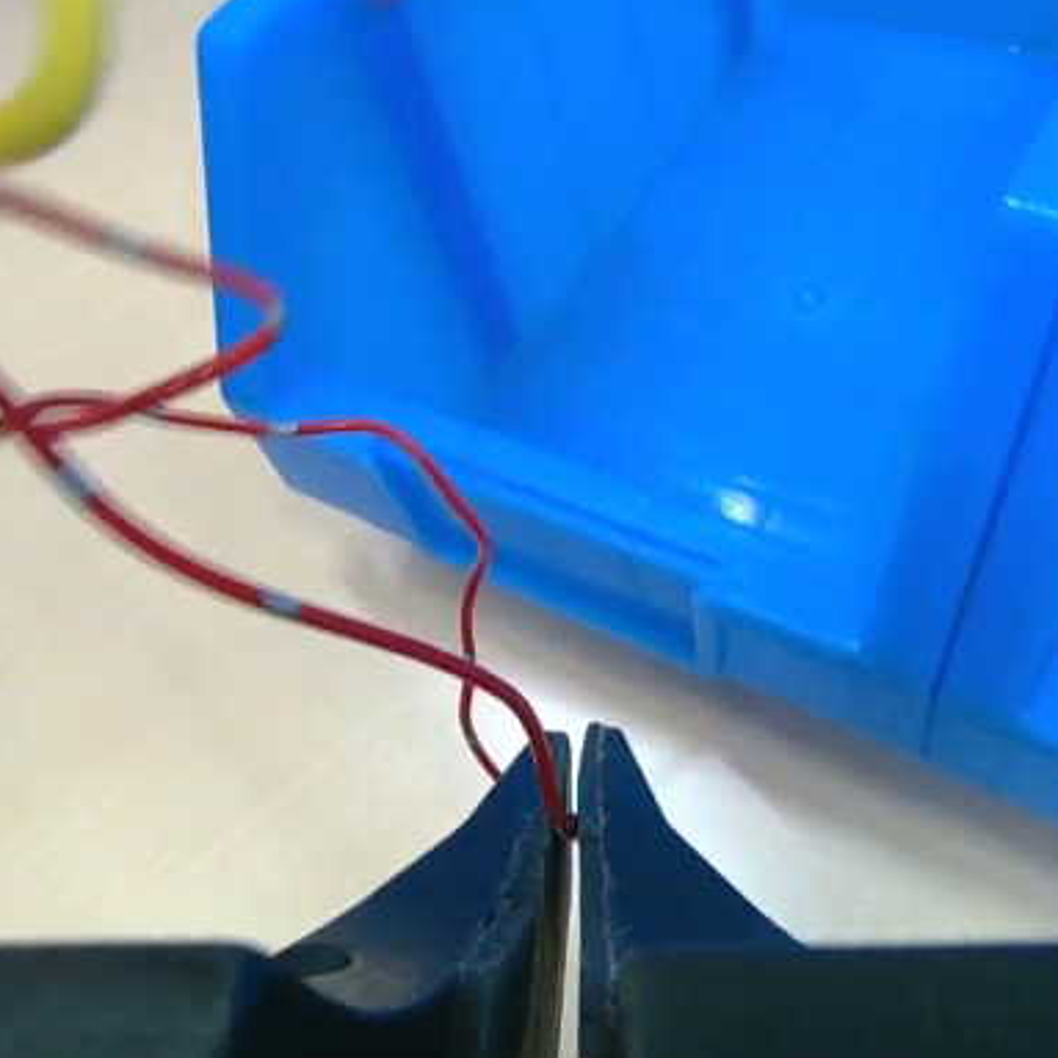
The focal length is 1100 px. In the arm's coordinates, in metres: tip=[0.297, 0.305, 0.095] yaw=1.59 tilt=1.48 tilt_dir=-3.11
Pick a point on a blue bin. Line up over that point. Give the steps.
Blue bin: at (896, 330)
Where the gripper would land: (652, 929)
Error right in the picture ≈ 0.067 m
Error up in the picture ≈ 0.142 m
Picture right, in the arm's axes = (cos(yaw), sin(yaw)) = (cos(1.59), sin(1.59)) = (-0.019, 1.000)
Picture up, in the arm's axes = (-sin(yaw), cos(yaw)) = (-1.000, -0.019)
Move = error right × picture right + error up × picture up = 0.067 × (-0.019, 1.000) + 0.142 × (-1.000, -0.019) = (-0.143, 0.064) m
Target = tip + move = (0.297, 0.305) + (-0.143, 0.064) = (0.154, 0.369) m
Length of the move = √((-0.143)² + 0.064²) = 0.157 m
Already lined up (within 0.02 m)? 0.157 ≥ 0.02, so no
